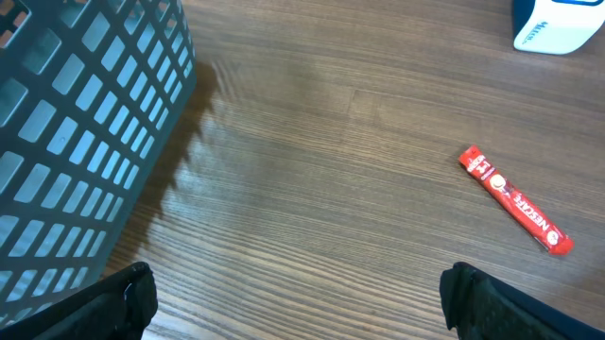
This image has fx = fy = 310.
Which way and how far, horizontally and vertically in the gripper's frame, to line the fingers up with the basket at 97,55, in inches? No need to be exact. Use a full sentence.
To center the basket at 97,55 on the tool axis, the gripper moves 6 in left and 2 in up.
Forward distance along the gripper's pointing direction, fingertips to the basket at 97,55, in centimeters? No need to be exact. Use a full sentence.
Only counting the approach direction, the basket at 97,55 is forward of the fingertip plane by 16 cm.
